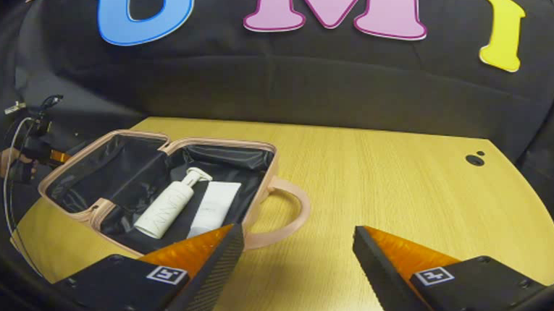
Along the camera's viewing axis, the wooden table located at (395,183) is 38.6 cm out.
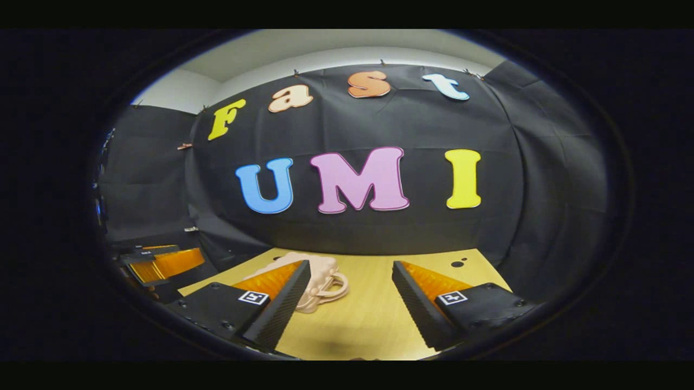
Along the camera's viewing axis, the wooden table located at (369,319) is 36.5 cm out.
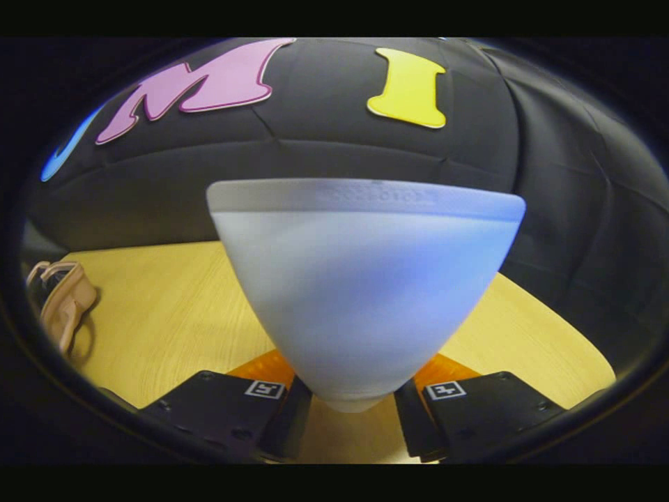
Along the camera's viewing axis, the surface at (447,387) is 6.5 cm out.
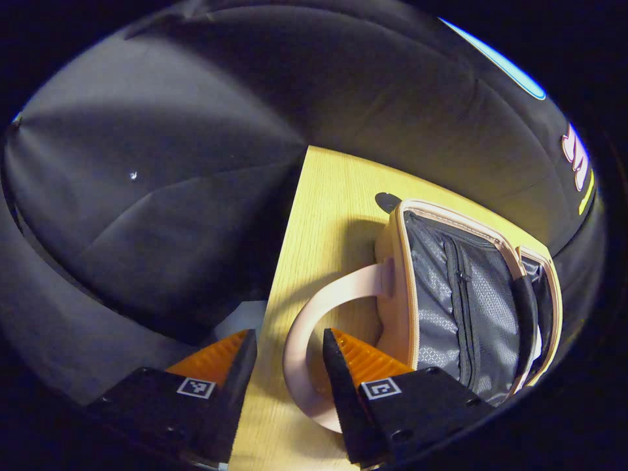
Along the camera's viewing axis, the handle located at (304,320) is 13.1 cm out.
